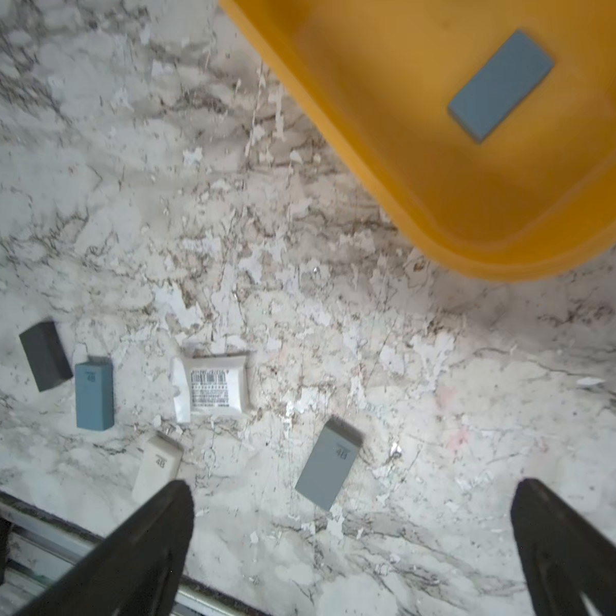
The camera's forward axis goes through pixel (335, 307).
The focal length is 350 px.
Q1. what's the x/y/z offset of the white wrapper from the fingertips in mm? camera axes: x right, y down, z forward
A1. (-86, 0, 127)

